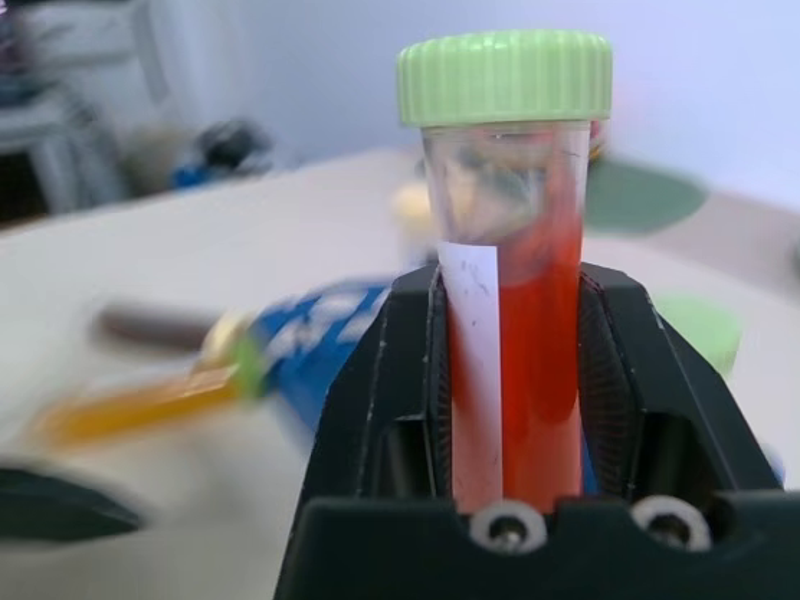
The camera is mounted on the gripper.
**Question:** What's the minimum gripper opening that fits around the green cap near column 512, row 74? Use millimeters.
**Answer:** roughly 11 millimeters

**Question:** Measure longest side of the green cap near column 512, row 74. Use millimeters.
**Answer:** roughly 31 millimeters

